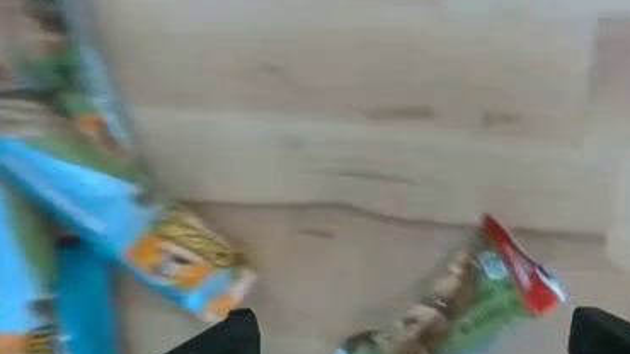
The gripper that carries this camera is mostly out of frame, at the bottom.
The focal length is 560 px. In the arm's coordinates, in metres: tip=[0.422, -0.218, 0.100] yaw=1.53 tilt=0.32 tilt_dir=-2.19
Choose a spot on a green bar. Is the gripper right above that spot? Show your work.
Green bar: pixel (421, 349)
Where the gripper would land: (474, 252)
Error right in the image ≈ -0.017 m
Error up in the image ≈ -0.035 m
Image right, in the arm's axes = (cos(yaw), sin(yaw)) = (cos(1.53), sin(1.53)) = (0.041, 0.999)
Image up, in the arm's axes = (-sin(yaw), cos(yaw)) = (-0.999, 0.041)
Move = error right · image right + error up · image up = -0.017 · (0.041, 0.999) + (-0.035) · (-0.999, 0.041) = (0.034, -0.018) m
New position = tip + move = (0.422, -0.218) + (0.034, -0.018) = (0.456, -0.236) m
Length of the move = √(0.034² + (-0.018)²) = 0.038 m
Lined up (within 0.02 m)? 0.038 ≥ 0.02, so no
